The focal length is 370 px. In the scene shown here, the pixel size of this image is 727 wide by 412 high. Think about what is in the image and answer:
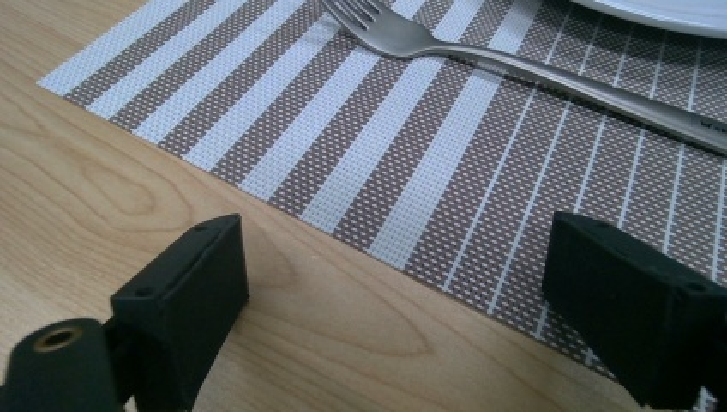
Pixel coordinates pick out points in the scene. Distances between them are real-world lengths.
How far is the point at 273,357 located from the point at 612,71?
6.15 inches

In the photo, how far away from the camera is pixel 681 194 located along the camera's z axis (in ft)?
0.378

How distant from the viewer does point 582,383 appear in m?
0.090

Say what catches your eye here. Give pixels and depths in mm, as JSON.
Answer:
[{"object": "brown-and-white striped placemat", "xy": [412, 172], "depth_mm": 119}]

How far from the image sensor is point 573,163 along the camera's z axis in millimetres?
121

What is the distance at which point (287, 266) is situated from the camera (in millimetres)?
105

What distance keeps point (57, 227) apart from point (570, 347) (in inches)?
5.82

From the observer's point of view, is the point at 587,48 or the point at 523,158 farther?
the point at 587,48

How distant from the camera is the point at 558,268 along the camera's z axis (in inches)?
3.22

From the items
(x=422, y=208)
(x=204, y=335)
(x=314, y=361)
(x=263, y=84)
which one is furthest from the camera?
(x=263, y=84)

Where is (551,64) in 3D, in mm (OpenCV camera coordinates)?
(73, -55, 144)

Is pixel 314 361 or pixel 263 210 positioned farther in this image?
pixel 263 210

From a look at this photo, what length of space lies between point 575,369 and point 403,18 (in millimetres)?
136

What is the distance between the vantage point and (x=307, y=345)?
94 mm

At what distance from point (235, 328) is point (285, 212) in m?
0.036

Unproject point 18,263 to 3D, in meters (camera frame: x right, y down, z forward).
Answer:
(-0.098, 0.016, 0.105)

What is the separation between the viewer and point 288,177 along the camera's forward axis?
11.9 cm

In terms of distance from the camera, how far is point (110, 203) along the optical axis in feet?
0.375
